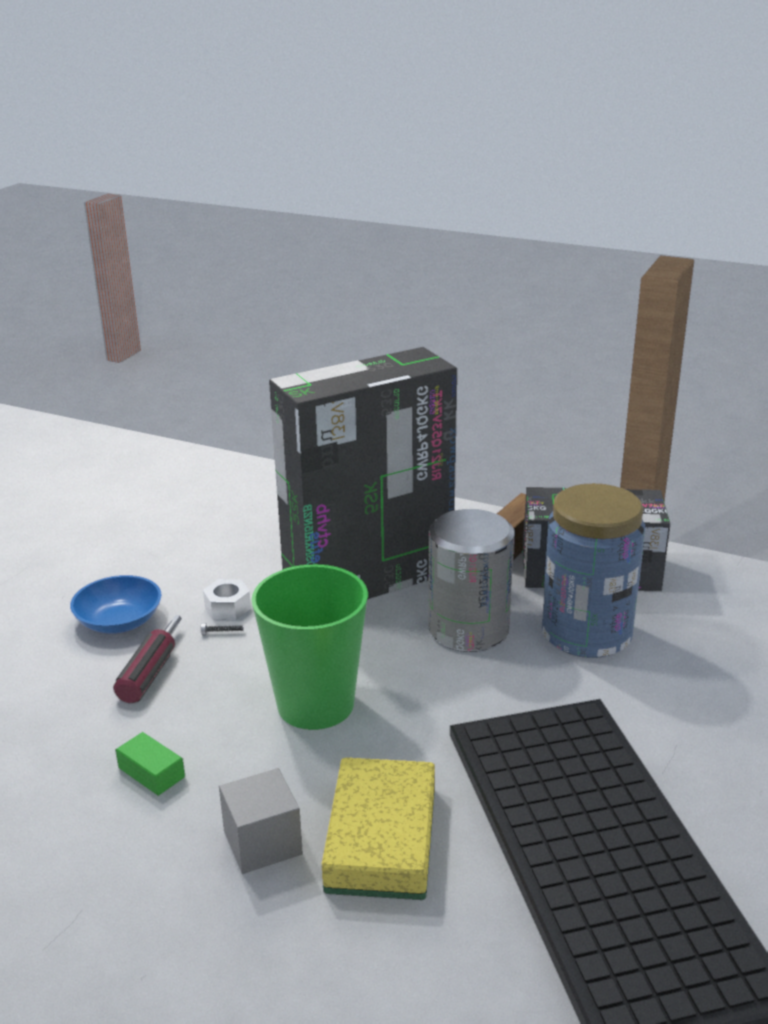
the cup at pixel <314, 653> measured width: 76 mm
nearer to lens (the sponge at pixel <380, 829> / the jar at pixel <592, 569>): the sponge
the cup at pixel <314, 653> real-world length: 133 mm
